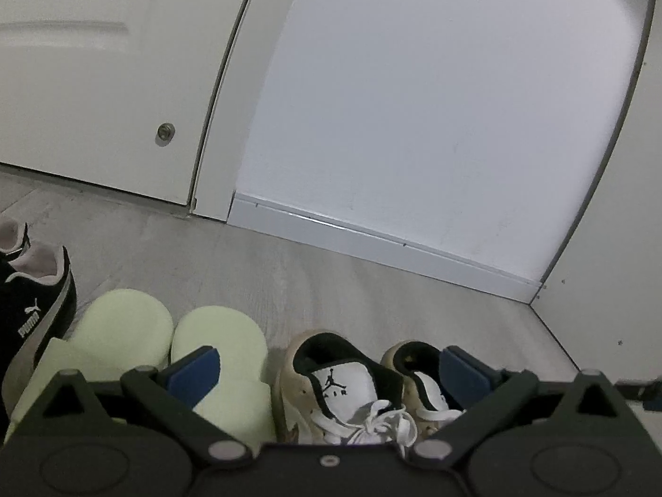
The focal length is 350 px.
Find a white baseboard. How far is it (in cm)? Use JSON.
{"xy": [250, 212], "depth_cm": 57.8}
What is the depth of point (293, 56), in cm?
46.6
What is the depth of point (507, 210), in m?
0.651
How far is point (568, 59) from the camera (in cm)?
48.5
